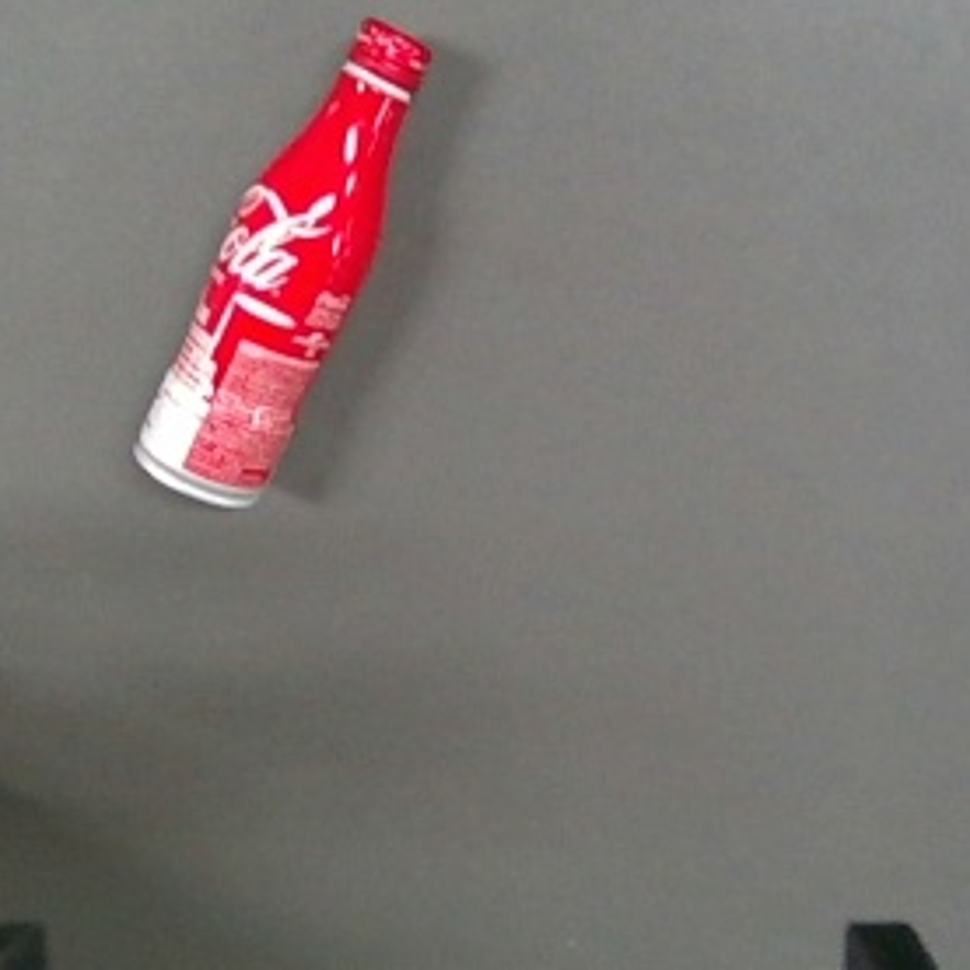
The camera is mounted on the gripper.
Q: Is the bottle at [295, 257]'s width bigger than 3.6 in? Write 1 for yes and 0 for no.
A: 0
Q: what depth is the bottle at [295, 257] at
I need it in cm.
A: 49 cm
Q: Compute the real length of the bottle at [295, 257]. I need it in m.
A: 0.19 m
